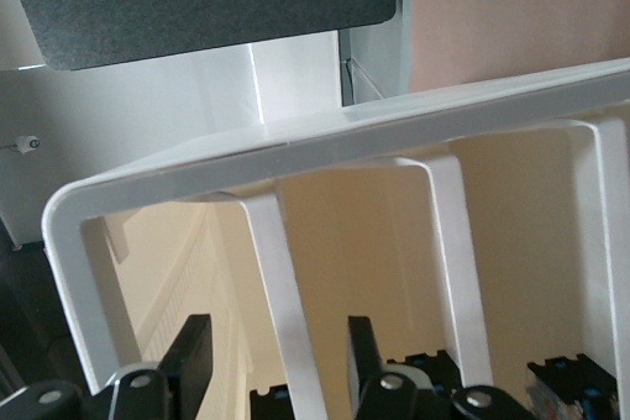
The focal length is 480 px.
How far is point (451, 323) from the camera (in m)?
0.187
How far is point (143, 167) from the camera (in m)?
0.159
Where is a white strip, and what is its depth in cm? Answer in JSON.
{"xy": [279, 283], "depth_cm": 16.9}
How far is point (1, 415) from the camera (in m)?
0.101
